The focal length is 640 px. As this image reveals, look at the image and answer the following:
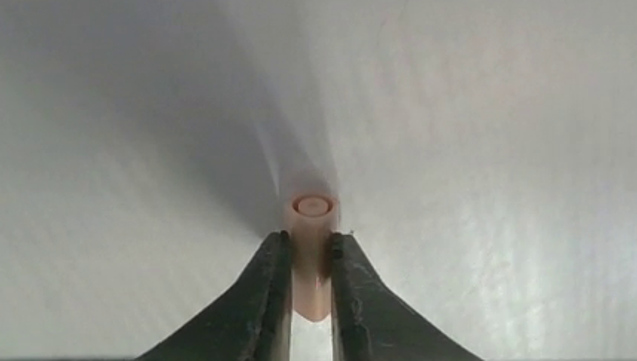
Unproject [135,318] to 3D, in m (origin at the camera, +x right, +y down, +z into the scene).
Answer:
(-0.046, 0.034, 0.160)

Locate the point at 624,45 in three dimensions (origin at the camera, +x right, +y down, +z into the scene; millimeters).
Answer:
(67, -30, 139)

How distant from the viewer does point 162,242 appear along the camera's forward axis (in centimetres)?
14.8

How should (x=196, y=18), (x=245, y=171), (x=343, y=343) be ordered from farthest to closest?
1. (x=245, y=171)
2. (x=196, y=18)
3. (x=343, y=343)

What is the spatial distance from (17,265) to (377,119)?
88 millimetres

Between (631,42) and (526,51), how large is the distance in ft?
0.081

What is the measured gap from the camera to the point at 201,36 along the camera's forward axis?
0.122m

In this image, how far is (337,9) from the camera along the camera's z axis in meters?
0.124

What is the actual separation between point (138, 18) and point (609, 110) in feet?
0.349

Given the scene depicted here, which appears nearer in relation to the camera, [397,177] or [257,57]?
[257,57]

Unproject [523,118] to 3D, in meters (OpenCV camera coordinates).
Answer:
(0.047, -0.014, 0.145)

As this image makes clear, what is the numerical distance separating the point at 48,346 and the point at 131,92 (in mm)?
75

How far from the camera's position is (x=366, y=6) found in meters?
0.124

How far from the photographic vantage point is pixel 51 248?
0.472 feet

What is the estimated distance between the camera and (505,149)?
0.489ft

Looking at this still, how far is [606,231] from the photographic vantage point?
17.0 centimetres

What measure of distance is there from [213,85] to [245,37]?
0.47 inches

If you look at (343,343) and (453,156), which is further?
(453,156)

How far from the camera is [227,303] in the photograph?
0.333 feet

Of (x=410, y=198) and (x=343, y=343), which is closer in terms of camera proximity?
(x=343, y=343)

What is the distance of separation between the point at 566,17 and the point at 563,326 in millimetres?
98

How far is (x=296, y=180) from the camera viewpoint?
14.5cm

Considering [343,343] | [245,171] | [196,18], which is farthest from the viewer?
[245,171]
